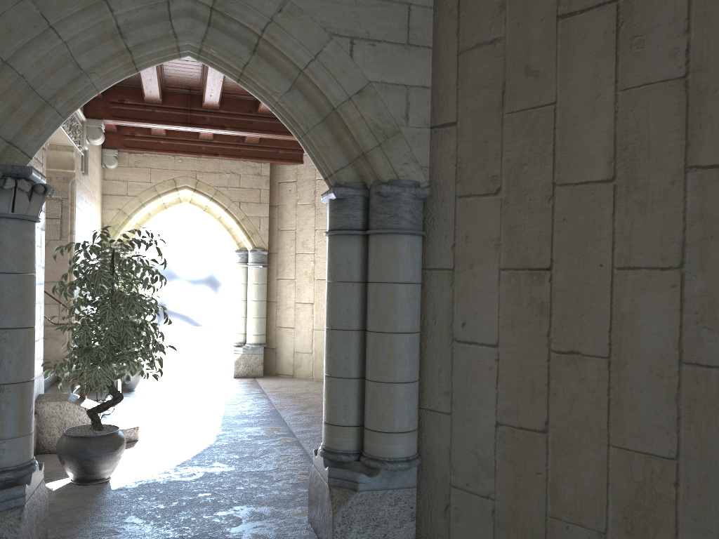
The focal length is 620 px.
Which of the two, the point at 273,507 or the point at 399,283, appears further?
the point at 273,507

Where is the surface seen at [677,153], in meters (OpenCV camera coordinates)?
(1.13, -0.51, 2.21)

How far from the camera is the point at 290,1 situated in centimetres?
274

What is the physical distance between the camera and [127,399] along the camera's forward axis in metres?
6.08

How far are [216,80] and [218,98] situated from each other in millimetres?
580

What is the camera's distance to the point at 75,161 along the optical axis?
5962mm

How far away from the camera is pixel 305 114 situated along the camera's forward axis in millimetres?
2933

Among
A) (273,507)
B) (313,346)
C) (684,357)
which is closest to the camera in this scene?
(684,357)

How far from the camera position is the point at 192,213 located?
10.0 metres

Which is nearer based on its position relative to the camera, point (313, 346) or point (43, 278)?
point (43, 278)

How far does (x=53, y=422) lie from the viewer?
452cm

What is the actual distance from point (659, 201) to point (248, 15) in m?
1.84

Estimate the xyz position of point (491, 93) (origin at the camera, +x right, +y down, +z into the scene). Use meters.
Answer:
(0.59, -0.91, 2.77)

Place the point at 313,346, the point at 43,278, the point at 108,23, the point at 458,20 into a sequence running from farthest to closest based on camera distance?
the point at 313,346 → the point at 43,278 → the point at 458,20 → the point at 108,23

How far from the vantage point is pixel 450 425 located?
292 cm

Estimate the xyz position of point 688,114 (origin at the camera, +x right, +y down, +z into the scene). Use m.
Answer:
(1.15, -0.64, 2.18)

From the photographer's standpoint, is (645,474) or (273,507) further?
(273,507)

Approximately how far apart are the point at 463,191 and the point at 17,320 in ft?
6.64

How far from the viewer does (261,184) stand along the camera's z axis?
334 inches

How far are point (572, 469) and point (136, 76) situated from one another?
5.62m

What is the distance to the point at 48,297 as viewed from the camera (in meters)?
5.93

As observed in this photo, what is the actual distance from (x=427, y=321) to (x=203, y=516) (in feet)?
5.35

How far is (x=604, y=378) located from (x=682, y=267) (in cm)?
50
